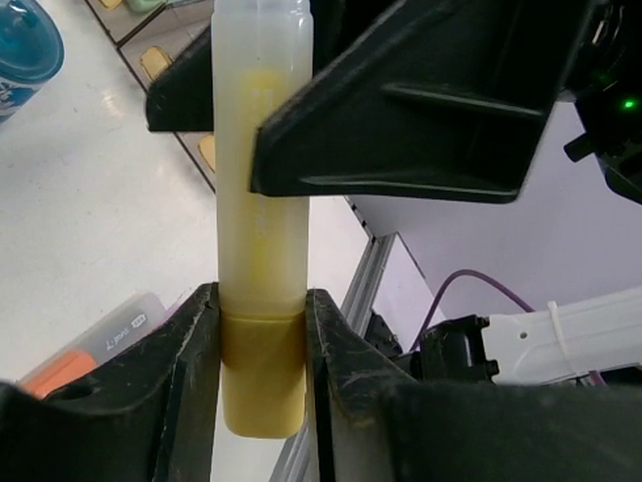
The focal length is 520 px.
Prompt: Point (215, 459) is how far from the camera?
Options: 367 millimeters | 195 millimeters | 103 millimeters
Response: 367 millimeters

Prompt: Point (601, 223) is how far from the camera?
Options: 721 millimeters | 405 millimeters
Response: 721 millimeters

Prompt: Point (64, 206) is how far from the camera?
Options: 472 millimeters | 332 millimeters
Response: 332 millimeters

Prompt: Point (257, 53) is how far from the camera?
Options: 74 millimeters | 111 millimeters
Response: 111 millimeters

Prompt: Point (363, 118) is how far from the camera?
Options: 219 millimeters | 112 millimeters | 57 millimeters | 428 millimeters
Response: 112 millimeters

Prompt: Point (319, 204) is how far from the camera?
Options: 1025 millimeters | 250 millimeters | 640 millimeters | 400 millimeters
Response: 640 millimeters

